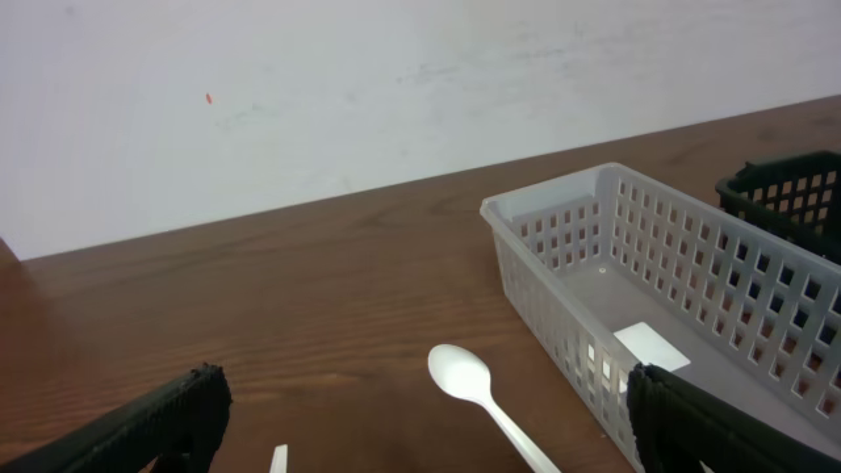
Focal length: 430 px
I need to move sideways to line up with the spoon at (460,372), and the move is 2.7cm to the right.
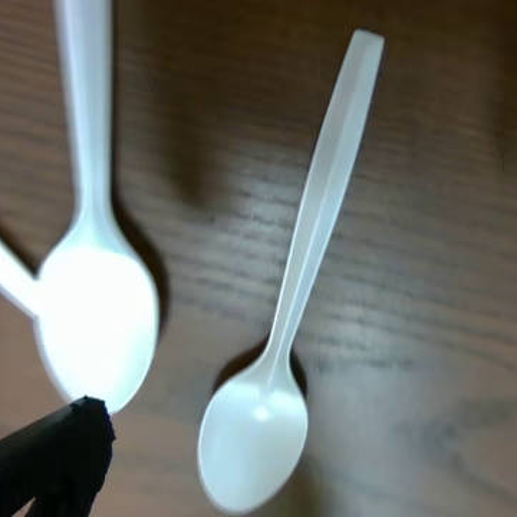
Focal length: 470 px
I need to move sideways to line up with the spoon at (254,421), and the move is 2.3cm to the left.
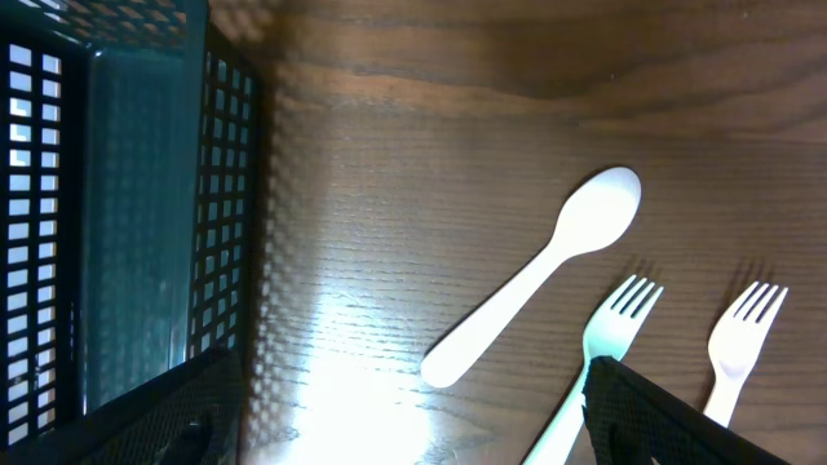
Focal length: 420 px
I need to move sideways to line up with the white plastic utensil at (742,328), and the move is 17.9cm to the right.
